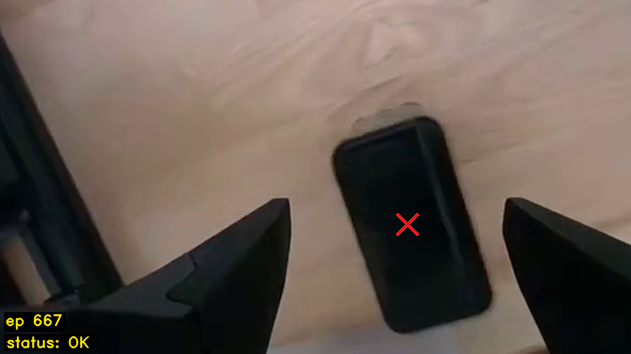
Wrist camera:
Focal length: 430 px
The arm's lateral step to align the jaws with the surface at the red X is 4mm right.
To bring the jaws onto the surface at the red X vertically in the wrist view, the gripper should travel 3mm down.
